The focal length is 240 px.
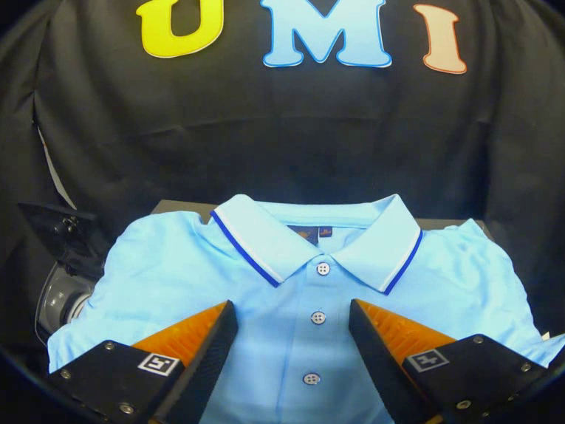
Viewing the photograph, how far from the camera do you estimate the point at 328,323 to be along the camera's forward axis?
13.4 cm

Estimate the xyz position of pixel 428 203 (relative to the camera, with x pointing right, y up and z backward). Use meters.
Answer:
(0.523, 0.032, -0.756)

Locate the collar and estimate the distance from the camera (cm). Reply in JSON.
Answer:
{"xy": [375, 250], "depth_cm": 16.8}

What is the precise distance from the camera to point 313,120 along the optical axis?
64.1 centimetres

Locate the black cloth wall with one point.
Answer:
[556,173]

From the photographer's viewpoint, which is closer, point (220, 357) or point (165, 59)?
point (220, 357)

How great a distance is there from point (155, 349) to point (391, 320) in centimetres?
12.0

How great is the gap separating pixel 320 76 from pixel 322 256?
0.596 metres

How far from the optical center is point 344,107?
60.0 centimetres

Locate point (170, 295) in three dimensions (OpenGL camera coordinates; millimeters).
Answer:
(-81, -69, -151)

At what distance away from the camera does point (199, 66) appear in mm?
548

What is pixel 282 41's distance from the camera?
0.497m

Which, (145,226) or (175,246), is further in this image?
(145,226)

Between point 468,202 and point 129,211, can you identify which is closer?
point 468,202

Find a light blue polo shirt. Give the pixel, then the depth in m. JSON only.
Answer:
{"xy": [164, 276], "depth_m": 0.166}

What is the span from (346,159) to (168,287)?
663 mm

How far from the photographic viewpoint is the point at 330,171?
740mm

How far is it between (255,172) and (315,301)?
0.670 metres

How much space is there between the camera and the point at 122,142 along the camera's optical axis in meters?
0.661

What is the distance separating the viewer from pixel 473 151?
0.579 m
